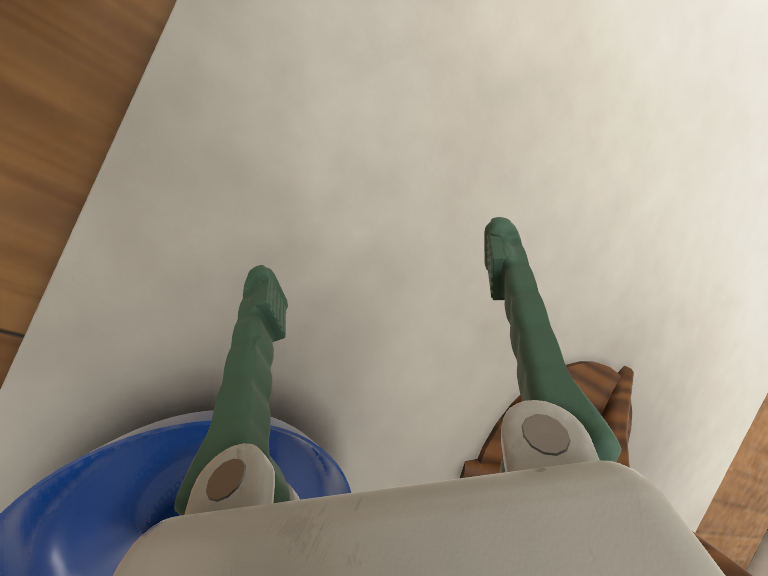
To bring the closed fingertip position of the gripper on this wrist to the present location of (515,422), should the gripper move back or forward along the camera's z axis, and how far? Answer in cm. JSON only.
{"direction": "back", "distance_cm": 10.9}

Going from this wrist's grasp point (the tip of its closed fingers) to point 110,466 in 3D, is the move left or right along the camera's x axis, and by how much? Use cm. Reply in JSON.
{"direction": "left", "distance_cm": 25.4}

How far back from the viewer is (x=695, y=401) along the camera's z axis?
75.5 cm

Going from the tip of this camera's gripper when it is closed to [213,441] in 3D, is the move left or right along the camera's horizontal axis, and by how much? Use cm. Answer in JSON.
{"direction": "left", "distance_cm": 4.7}

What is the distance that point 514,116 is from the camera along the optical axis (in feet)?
1.25

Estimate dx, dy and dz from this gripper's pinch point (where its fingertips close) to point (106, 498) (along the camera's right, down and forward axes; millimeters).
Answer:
(-267, 218, 102)

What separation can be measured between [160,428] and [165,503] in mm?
159

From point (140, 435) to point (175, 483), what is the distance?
13.6 centimetres

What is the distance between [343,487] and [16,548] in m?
0.27

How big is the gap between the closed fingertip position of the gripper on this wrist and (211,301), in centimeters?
21.1

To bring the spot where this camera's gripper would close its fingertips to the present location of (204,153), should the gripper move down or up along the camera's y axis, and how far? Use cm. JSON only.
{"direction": "up", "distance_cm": 11.1}

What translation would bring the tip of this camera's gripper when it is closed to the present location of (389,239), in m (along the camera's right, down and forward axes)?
(0.009, -0.045, 0.174)

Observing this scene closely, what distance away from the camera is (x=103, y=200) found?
0.810 ft

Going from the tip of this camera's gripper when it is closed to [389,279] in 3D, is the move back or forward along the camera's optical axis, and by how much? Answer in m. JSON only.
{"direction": "forward", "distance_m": 0.185}

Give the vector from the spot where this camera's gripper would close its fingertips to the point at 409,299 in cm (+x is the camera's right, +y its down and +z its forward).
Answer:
(3.6, 2.9, 20.1)

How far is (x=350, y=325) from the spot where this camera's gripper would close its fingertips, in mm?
192

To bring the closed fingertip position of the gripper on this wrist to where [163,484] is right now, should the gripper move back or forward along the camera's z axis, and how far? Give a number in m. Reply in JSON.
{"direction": "forward", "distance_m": 0.128}

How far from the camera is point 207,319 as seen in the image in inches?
11.60

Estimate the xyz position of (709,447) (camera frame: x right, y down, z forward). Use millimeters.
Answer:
(969, 475, 852)

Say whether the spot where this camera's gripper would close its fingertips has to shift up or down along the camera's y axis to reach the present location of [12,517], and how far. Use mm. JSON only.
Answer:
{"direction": "down", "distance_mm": 183}
